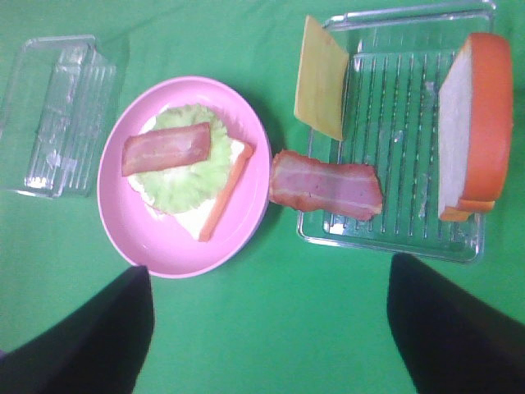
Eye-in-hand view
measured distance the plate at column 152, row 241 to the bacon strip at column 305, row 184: 0.20 m
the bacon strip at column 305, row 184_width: 0.04 m
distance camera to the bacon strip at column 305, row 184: 0.33 m
